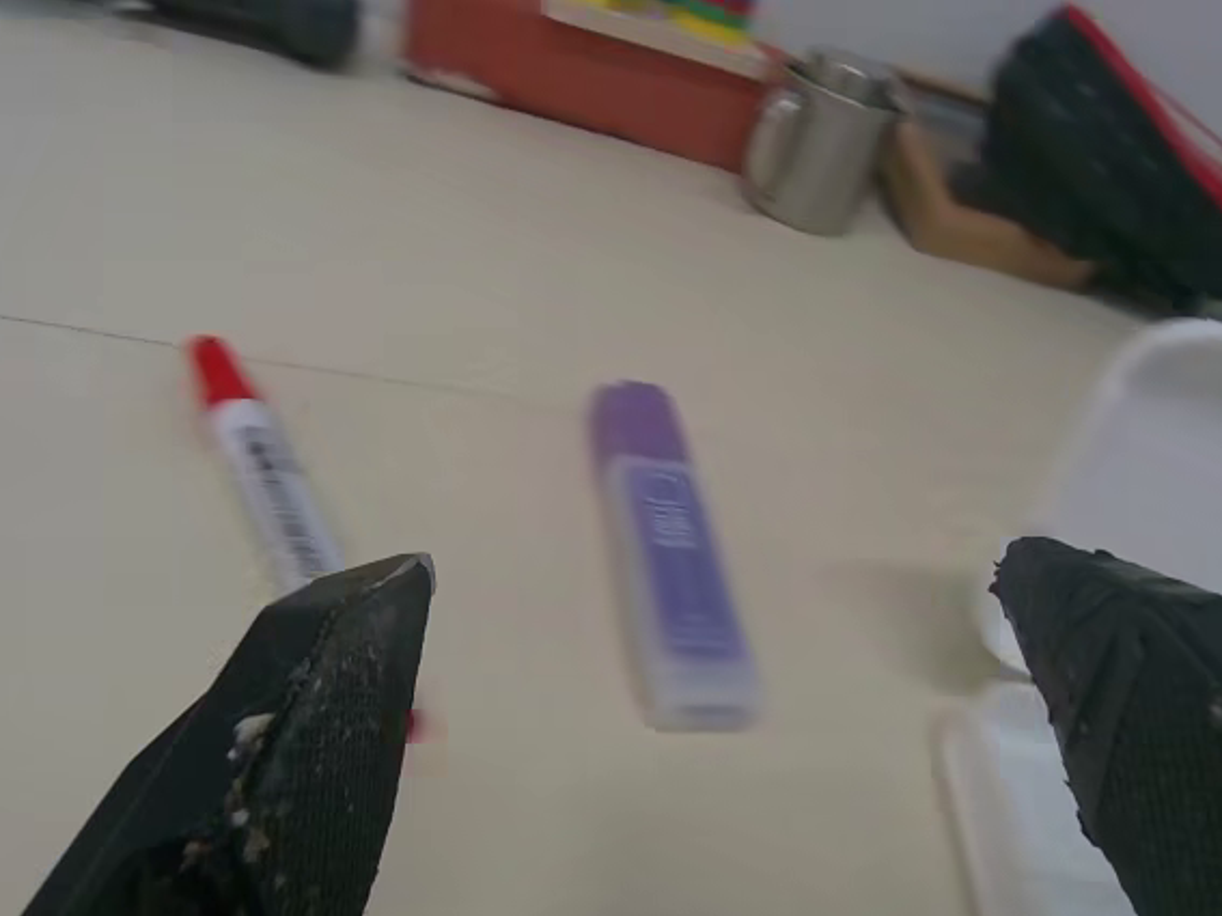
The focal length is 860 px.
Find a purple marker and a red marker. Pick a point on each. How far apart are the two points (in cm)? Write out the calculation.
Purple marker: pixel (673, 550), depth ≈ 21.6 cm
Red marker: pixel (268, 483), depth ≈ 20.3 cm
Offset in the image plane ≈ 9.8 cm
Depth offset = 21.6 - 20.3 = 1.3 cm
Distance = √(offset in the image plane² + depth offset²) = √(9.8² + 1.3²) = 9.9 cm
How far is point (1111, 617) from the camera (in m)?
0.08
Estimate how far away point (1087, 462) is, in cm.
18.5
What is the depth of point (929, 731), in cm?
21.3
